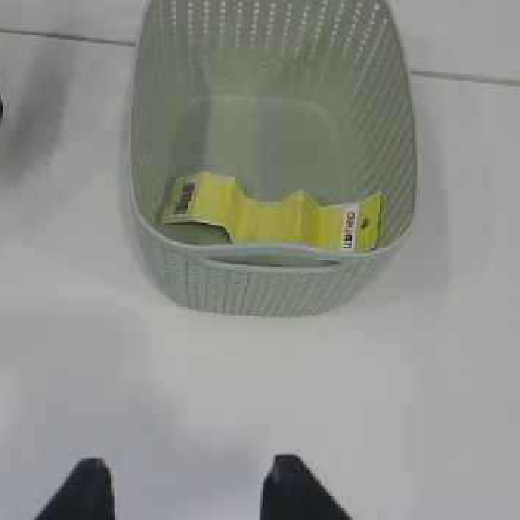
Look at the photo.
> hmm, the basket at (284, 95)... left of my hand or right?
right
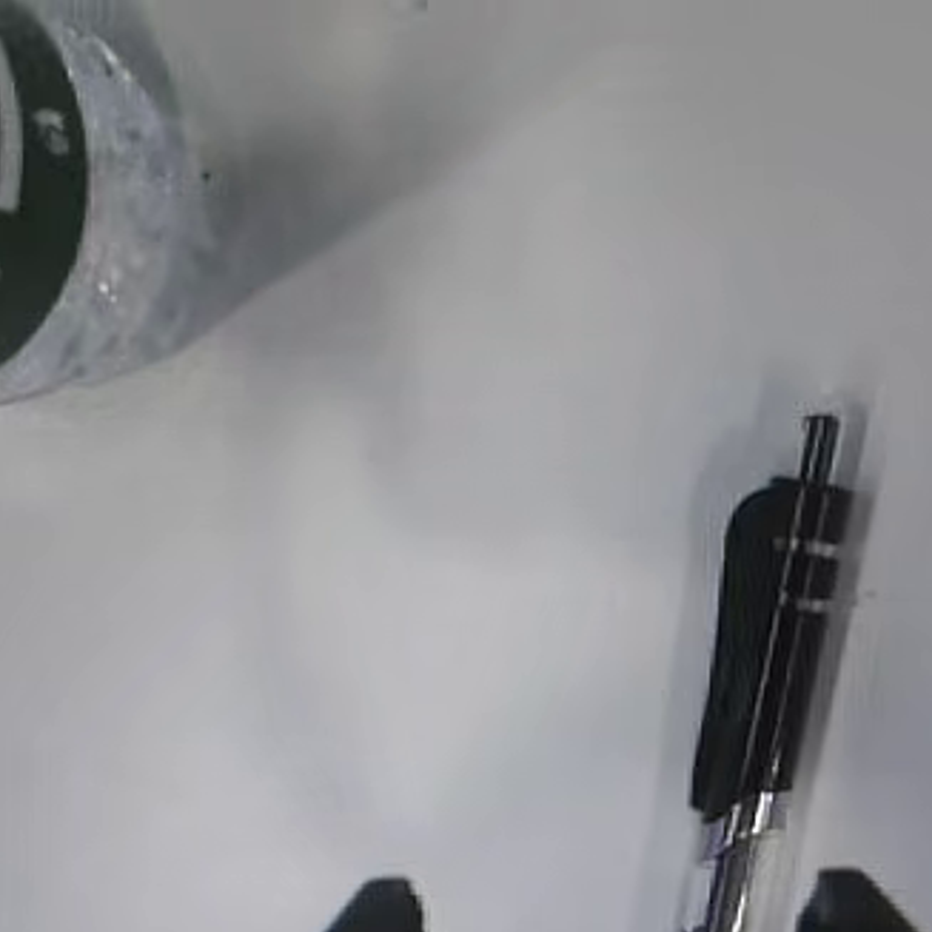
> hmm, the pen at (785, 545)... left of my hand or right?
right
